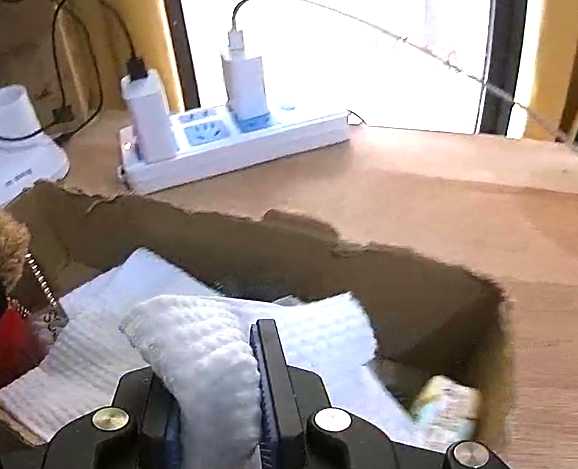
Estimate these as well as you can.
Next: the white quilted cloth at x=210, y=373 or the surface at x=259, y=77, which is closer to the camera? The white quilted cloth at x=210, y=373
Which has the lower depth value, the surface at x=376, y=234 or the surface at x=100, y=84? The surface at x=376, y=234
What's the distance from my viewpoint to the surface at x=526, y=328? Around 233mm
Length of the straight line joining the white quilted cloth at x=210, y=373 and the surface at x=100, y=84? Around 415mm
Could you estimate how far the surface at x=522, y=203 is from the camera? Around 311mm
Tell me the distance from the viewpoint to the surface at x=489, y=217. Around 303mm
